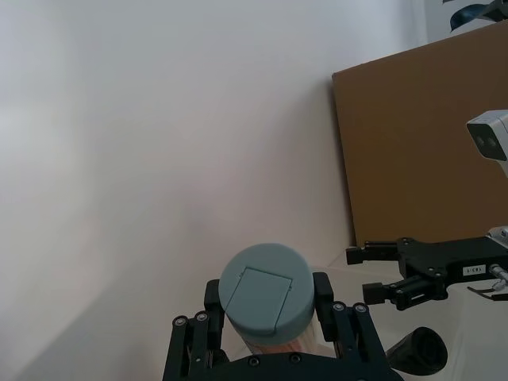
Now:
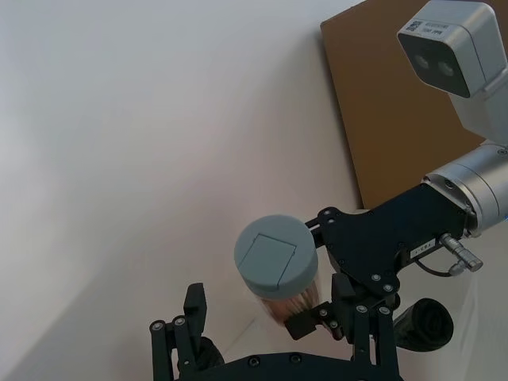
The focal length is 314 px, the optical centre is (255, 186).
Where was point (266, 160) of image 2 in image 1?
[274, 191]
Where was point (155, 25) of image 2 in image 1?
[195, 58]
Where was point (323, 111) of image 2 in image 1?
[327, 152]
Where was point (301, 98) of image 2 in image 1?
[309, 138]
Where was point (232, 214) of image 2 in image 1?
[239, 237]
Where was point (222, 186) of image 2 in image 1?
[234, 210]
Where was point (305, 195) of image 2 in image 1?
[305, 228]
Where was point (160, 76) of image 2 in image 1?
[193, 103]
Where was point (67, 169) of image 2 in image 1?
[104, 176]
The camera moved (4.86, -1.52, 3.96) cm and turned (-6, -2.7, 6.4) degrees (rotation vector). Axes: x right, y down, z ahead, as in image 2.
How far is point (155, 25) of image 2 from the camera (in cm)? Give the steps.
Match in image 1: (195, 58)
Lens distortion: small
Corrected for the turn = (195, 58) rotated by (6, 2.7, -6.4) degrees = (191, 26)
Shift in x = 191 - 155 = 36 px
Pixels from centre = 191 - 255 = -64 px
Depth = (focal length × move right - pixels from centre × move ahead) / shift = (314 × 4.86 - (-64) × 3.96) / 36 = (1526.04 - (-253.44)) / 36 = 1779.48 / 36 = 49.4 cm
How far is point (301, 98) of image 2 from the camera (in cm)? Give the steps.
Match in image 1: (309, 138)
Lens distortion: small
Corrected for the turn = (309, 138) rotated by (6, 2.7, -6.4) degrees = (318, 96)
Shift in x = 318 - 301 = 17 px
Pixels from centre = 318 - 255 = 63 px
Depth = (focal length × move right - pixels from centre × move ahead) / shift = (314 × 4.86 - 63 × 3.96) / 17 = (1526.04 - 249.48) / 17 = 1276.56 / 17 = 75.1 cm
